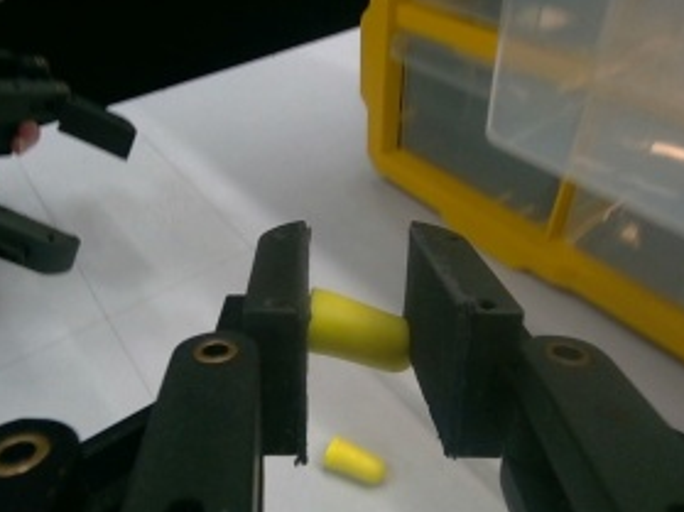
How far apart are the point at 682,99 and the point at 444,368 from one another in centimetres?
10.7

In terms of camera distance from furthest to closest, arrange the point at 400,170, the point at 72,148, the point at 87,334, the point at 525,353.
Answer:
the point at 72,148 → the point at 400,170 → the point at 87,334 → the point at 525,353

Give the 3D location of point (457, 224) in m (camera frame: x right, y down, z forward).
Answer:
(0.069, -0.019, 0.327)

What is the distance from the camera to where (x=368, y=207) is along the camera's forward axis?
0.354m

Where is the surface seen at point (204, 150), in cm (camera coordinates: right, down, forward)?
(-10.7, -8.2, 40.8)

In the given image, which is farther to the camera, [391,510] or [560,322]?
[560,322]

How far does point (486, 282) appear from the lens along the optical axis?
82mm

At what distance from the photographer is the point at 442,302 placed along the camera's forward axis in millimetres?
82

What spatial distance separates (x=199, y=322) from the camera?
0.922 ft

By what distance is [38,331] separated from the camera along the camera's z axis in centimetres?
27.5

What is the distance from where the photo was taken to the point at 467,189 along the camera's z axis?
1.063 ft

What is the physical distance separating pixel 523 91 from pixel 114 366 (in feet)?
0.724

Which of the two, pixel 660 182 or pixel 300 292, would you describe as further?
pixel 660 182

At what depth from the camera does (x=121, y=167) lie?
1.283 feet

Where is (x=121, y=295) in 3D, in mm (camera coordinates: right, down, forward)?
(-125, 22, 296)

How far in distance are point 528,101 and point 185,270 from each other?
0.705 feet

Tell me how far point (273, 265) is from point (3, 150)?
0.909 feet

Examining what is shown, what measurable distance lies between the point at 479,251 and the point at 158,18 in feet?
2.721

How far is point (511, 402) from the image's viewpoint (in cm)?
7.6

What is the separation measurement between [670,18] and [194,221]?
278 mm

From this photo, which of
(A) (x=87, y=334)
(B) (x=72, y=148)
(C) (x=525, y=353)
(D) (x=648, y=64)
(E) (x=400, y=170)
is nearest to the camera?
(C) (x=525, y=353)

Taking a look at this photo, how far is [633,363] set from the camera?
26.2 centimetres
